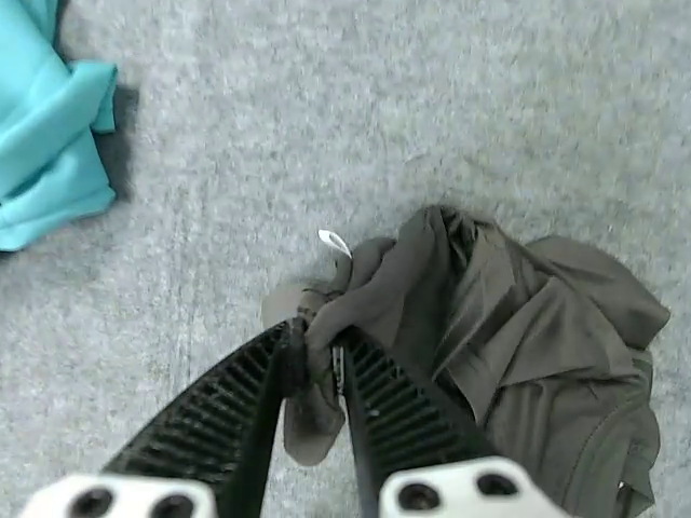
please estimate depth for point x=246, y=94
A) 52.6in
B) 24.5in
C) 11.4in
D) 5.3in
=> C
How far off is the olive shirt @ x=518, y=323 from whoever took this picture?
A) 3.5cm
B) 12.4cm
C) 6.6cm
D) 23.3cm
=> D
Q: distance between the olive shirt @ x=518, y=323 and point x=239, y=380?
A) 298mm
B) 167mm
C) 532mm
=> B
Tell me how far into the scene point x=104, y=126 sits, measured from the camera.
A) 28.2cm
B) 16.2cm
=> A
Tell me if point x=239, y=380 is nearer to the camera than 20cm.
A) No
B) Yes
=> B
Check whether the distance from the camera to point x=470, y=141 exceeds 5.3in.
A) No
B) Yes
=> B
